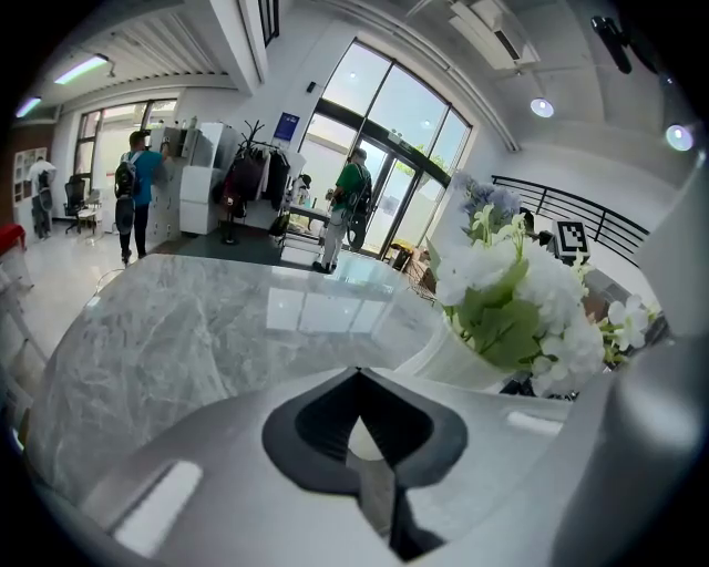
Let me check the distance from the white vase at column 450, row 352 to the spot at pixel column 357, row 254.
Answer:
3.86 m
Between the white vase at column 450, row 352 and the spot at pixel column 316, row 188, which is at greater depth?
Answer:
The spot at pixel column 316, row 188
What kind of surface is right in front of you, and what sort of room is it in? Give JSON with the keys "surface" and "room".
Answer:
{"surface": "glossy grey marble-patterned tabletop", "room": "bright indoor space with white walls and tall windows"}
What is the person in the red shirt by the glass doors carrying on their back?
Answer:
The person by the glass doors is wearing a green shirt, not a red one, and has a dark bag on their back.
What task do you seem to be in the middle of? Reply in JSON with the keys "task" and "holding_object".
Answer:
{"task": "unclear; the gripper is over a table near a vase of flowers", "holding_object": false}
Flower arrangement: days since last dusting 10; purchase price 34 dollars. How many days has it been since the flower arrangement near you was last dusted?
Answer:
10 days
